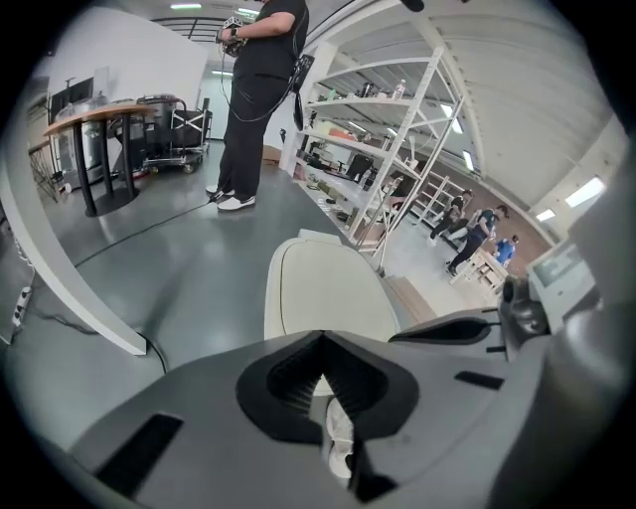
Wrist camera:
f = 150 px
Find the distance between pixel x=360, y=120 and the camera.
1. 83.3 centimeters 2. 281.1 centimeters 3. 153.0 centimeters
3.
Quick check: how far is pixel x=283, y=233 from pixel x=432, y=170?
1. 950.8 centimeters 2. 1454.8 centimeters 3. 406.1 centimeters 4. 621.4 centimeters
4.
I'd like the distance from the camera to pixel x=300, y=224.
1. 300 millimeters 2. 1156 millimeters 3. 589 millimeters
2.
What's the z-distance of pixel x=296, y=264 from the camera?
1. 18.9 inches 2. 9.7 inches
2.
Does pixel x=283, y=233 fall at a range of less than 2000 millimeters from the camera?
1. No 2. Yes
2.
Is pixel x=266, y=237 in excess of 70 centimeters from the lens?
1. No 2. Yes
2.
